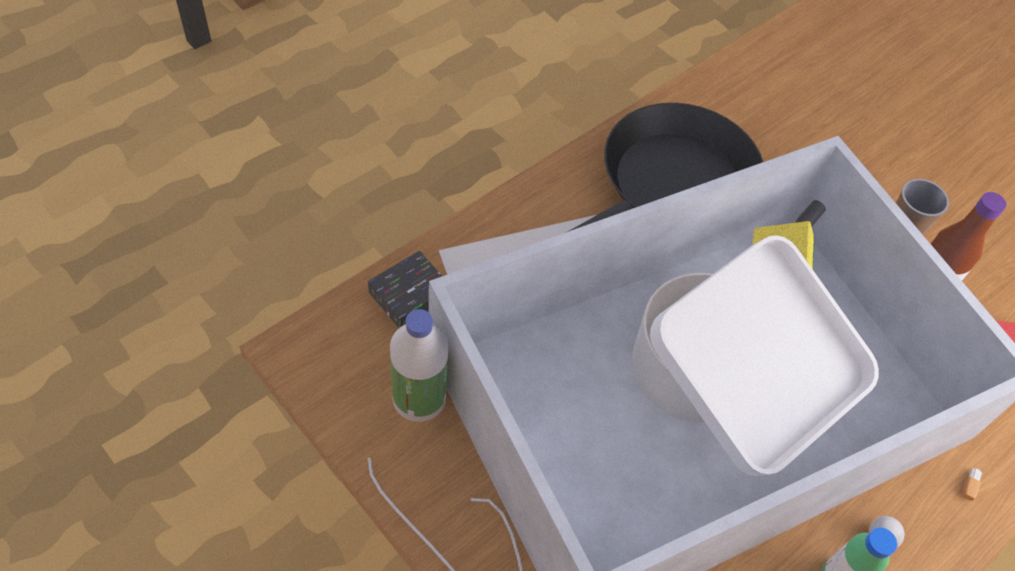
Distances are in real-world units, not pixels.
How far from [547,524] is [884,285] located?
1.982ft

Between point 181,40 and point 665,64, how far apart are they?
121.3 cm

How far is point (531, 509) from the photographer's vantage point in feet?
3.489

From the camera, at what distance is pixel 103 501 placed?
1.770 meters

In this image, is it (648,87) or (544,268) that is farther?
(648,87)

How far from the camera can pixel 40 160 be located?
7.162ft

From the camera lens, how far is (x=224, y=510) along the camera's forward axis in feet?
5.835

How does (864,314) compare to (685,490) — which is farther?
(864,314)

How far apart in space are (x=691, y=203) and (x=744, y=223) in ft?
0.508

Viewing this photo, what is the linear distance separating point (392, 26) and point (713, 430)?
1708 millimetres

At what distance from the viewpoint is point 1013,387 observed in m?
1.122

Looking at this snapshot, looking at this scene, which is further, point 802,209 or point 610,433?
point 802,209

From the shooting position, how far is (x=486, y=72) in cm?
243.7

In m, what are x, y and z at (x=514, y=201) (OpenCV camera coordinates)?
(0.010, -0.124, 1.433)

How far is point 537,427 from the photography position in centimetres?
123.3

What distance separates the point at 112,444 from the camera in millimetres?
1831

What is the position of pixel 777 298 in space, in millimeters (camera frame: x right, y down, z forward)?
(324, 15, 1174)
